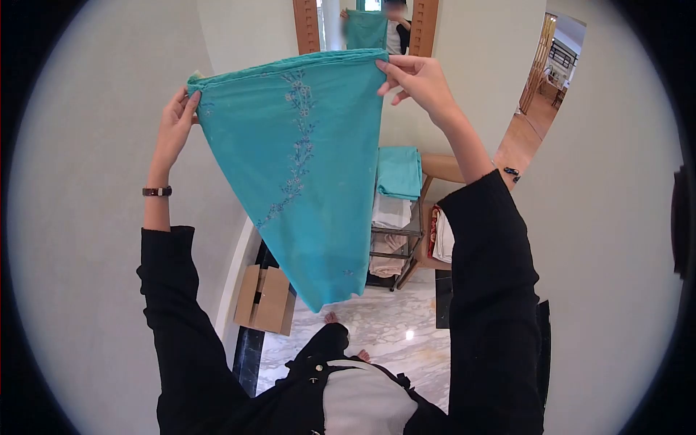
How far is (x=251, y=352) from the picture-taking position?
4.176ft

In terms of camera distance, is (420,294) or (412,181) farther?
(420,294)

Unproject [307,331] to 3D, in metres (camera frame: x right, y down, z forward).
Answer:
(-0.277, 0.750, 1.380)

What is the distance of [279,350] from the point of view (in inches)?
51.31

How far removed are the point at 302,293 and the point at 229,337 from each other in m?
0.74

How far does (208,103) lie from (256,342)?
1.55 metres

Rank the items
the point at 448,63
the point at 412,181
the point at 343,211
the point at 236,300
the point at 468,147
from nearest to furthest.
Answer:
the point at 468,147
the point at 343,211
the point at 412,181
the point at 236,300
the point at 448,63

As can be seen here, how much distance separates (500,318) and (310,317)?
1.38 m

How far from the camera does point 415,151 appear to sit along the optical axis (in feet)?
3.33

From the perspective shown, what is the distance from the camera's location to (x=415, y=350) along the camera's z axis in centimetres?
128.4

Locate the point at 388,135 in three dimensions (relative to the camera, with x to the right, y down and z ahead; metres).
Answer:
(0.214, -0.448, 1.088)

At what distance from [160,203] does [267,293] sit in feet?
3.69

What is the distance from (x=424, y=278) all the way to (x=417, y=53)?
1.42m

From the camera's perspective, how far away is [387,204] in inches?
42.16

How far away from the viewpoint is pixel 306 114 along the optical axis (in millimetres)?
310

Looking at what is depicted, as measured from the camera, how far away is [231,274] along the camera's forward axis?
1.26 meters

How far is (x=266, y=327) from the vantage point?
3.672ft

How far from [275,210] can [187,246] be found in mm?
225

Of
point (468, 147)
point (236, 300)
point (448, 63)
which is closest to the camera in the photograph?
point (468, 147)

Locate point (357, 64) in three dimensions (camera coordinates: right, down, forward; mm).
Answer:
(13, -217, 255)

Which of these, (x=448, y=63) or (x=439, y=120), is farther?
(x=448, y=63)

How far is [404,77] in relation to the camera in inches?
9.32

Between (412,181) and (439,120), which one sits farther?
(412,181)
